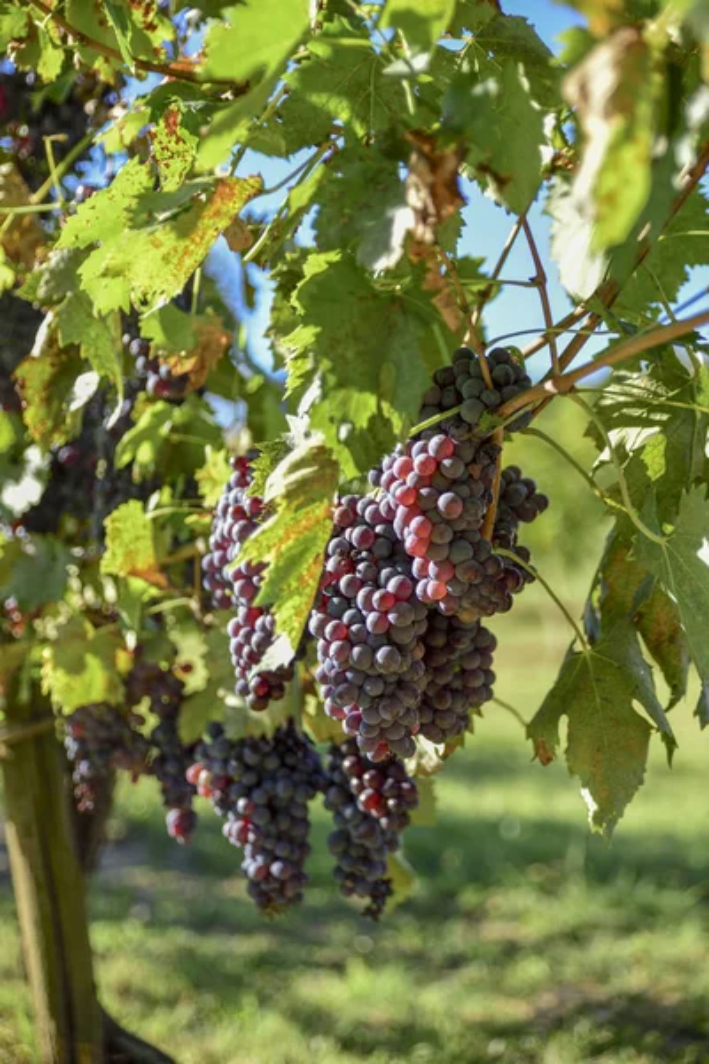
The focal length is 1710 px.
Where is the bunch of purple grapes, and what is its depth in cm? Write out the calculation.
Position in the image: (426, 571)
Endpoints: (373, 759), (493, 352)
Apparent size = sqrt((493 - 373)**2 + (759 - 352)**2) = 424 px
Actual size ~ 22.6 cm
Depth = focal length * actual size / apparent size = 1710 * 22.6 / 424 = 91.1 cm
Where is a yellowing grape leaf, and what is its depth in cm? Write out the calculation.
Position in the image: (295, 536)
Endpoints: (291, 651), (311, 438)
Apparent size = sqrt((311 - 291)**2 + (651 - 438)**2) = 214 px
Actual size ~ 11.0 cm
Depth = focal length * actual size / apparent size = 1710 * 11.0 / 214 = 87.9 cm
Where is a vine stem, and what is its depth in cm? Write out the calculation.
Position in the image: (541, 291)
Endpoints: (525, 215), (557, 371)
Apparent size = sqrt((557 - 525)**2 + (371 - 215)**2) = 159 px
Actual size ~ 8.3 cm
Depth = focal length * actual size / apparent size = 1710 * 8.3 / 159 = 89.3 cm
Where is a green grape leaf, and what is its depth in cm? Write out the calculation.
Position in the image: (358, 357)
Endpoints: (344, 254), (374, 463)
Apparent size = sqrt((374 - 344)**2 + (463 - 254)**2) = 211 px
Actual size ~ 10.1 cm
Depth = focal length * actual size / apparent size = 1710 * 10.1 / 211 = 81.9 cm
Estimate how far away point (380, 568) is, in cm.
91.4
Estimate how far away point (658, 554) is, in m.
0.924
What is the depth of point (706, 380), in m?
0.954
